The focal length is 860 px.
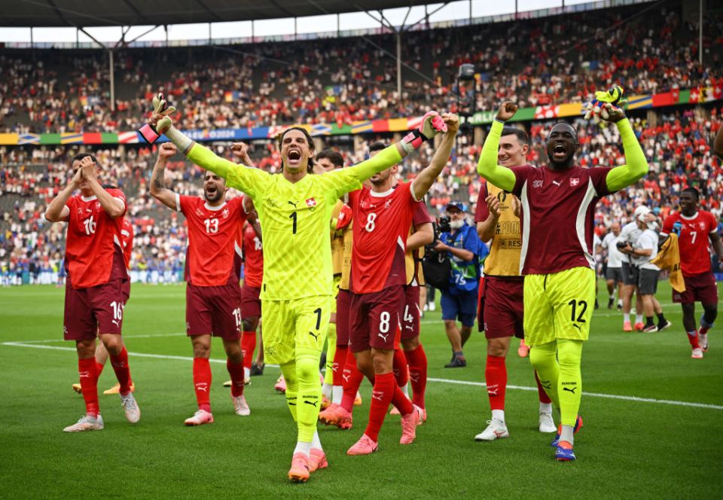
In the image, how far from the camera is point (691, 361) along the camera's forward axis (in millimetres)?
11734

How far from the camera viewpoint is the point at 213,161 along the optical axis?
19.6 feet

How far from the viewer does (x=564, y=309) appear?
6207mm

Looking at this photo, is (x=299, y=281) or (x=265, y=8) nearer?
(x=299, y=281)

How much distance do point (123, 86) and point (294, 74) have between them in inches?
471

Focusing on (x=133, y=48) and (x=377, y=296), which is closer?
(x=377, y=296)

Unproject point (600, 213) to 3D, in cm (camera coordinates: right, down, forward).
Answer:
(1070, -163, 3844)

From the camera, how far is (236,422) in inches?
307

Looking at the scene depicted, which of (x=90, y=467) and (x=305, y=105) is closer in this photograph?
(x=90, y=467)

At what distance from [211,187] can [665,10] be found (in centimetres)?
4154

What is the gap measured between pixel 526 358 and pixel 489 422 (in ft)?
17.6

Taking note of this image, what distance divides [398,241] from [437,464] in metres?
1.85

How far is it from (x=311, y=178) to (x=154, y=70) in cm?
5515

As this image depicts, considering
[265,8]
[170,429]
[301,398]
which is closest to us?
[301,398]

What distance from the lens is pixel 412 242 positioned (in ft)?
24.1

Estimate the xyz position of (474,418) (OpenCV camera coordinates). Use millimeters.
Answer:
(1036, 1538, 7848)

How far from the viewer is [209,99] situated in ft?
183

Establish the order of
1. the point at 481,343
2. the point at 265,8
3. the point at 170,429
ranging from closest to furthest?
the point at 170,429, the point at 481,343, the point at 265,8

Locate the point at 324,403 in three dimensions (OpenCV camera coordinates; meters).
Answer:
(-0.38, 1.56, 8.70)

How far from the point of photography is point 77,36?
191 feet

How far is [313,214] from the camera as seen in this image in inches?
240

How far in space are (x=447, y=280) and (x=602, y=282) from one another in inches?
905

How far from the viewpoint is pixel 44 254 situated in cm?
4891
